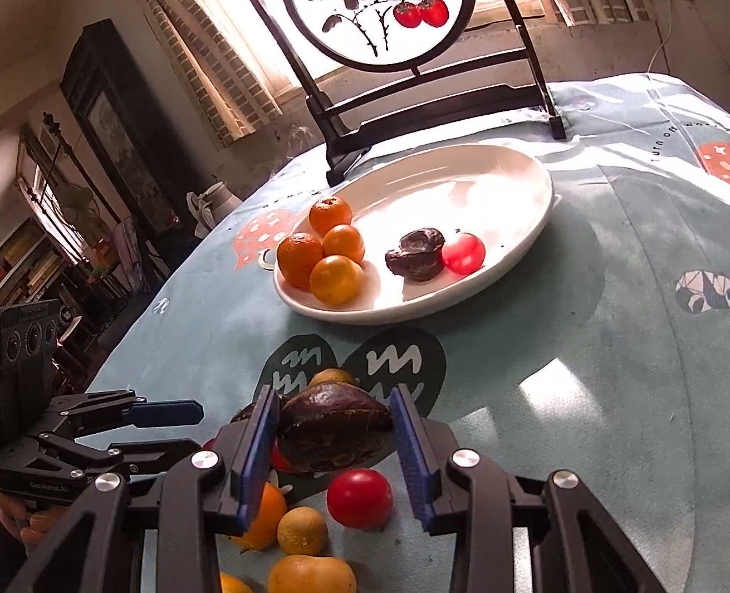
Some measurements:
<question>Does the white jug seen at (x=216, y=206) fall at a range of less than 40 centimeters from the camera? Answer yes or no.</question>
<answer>no</answer>
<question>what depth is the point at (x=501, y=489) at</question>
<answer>The point at (x=501, y=489) sits about 6.6 centimeters away.</answer>
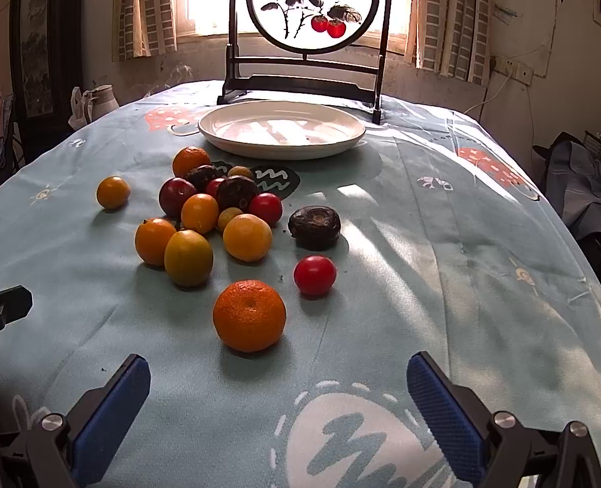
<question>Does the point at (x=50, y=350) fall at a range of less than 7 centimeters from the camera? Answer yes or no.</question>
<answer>no</answer>
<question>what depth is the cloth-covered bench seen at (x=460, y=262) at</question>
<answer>The cloth-covered bench seen at (x=460, y=262) sits about 25.4 centimeters away.</answer>
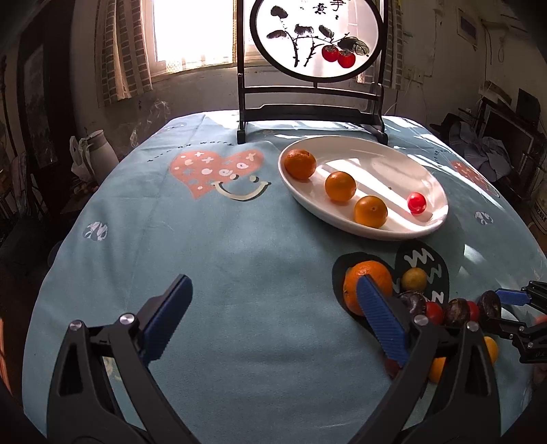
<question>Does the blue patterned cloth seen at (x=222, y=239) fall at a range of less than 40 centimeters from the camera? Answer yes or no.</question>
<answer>yes</answer>
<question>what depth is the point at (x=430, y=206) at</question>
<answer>The point at (x=430, y=206) sits about 24.2 centimeters away.</answer>
